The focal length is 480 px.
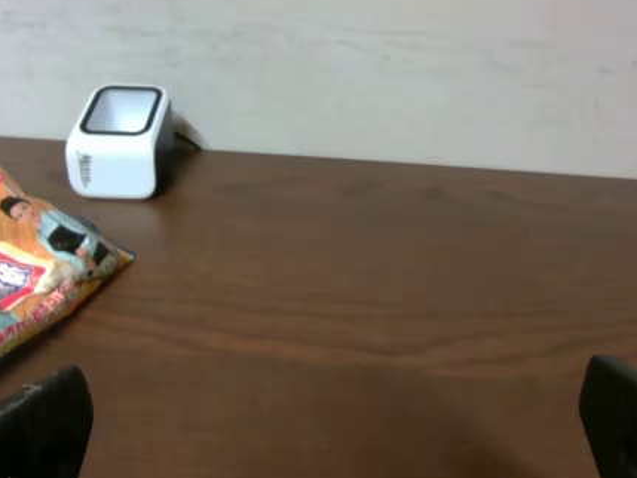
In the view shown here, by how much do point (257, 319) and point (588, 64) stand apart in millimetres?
453

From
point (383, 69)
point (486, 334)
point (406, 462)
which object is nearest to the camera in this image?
point (406, 462)

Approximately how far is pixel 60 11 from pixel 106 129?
17.8cm

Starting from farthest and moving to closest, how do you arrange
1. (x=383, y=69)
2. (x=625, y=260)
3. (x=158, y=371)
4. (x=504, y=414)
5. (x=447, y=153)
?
(x=447, y=153)
(x=383, y=69)
(x=625, y=260)
(x=158, y=371)
(x=504, y=414)

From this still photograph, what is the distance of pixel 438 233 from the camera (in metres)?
0.46

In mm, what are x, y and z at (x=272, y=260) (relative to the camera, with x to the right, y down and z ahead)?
(-39, 18, 410)

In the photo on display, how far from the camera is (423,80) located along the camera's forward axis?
541mm

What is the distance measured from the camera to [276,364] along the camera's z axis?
31.3cm

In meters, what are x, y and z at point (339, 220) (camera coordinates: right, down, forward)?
(0.021, -0.018, 0.471)

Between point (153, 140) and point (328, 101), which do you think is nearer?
point (153, 140)

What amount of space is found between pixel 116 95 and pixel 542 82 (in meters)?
0.47

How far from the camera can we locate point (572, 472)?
253 millimetres

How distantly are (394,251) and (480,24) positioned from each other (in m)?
0.27

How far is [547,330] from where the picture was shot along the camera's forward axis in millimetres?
346

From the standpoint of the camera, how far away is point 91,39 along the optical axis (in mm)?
550

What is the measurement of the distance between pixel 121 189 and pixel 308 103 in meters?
0.23

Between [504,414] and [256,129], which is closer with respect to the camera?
[504,414]

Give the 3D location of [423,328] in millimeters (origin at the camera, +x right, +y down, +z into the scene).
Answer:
(76, 64, 345)

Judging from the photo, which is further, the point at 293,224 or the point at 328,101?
the point at 328,101

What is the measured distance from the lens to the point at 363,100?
55.9 centimetres

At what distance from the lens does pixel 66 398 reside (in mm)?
86

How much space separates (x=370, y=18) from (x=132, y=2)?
26.2 centimetres

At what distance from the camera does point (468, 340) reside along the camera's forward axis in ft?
1.10
